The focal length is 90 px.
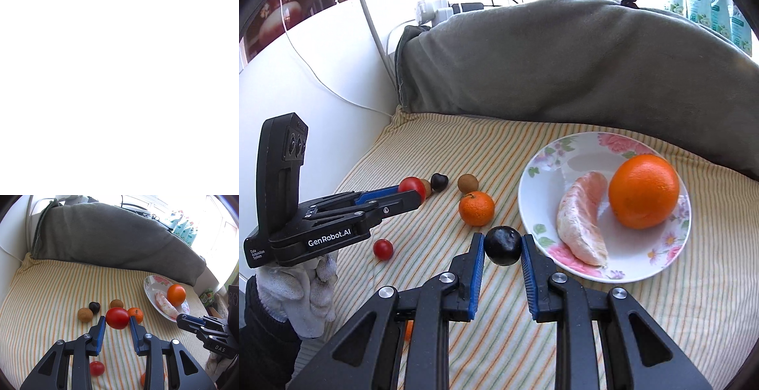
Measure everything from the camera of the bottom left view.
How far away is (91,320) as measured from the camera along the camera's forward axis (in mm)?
166

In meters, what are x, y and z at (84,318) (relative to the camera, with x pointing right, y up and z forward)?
(-0.058, -0.041, 0.151)

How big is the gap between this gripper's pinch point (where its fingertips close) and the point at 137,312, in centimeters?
5.5

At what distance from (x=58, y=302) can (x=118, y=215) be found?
0.245m

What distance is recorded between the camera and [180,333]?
0.629ft

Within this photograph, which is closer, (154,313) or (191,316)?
(191,316)

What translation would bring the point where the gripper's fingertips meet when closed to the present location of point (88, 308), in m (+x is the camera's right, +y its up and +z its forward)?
(-0.055, 0.009, 0.034)

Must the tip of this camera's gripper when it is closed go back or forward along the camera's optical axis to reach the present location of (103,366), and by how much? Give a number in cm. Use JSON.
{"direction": "back", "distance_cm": 2.9}

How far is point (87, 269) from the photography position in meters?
0.246

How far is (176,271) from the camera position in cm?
34.9

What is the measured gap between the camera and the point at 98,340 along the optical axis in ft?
0.246

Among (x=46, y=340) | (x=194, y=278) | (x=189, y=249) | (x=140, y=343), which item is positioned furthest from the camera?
(x=194, y=278)

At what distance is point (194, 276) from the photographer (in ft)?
1.240

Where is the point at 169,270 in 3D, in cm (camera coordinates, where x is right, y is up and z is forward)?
(22.3, 10.4, 34.4)

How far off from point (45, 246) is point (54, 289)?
0.492 feet

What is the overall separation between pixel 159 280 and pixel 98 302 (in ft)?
0.717

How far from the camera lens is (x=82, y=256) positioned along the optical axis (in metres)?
0.252

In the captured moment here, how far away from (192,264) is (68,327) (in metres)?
0.528

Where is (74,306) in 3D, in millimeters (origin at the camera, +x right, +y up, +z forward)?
(-88, -25, 172)

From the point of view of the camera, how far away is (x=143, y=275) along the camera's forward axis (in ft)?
1.022

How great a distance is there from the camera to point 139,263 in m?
0.302

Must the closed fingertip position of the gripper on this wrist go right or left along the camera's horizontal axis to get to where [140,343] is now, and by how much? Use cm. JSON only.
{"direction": "right", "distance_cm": 2.0}

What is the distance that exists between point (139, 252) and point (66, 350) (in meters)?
0.291

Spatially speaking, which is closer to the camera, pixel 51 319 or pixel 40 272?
pixel 51 319

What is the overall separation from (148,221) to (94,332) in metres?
0.272

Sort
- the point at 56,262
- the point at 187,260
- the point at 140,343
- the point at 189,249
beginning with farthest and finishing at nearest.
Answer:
1. the point at 187,260
2. the point at 189,249
3. the point at 56,262
4. the point at 140,343

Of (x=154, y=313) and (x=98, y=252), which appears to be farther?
(x=98, y=252)
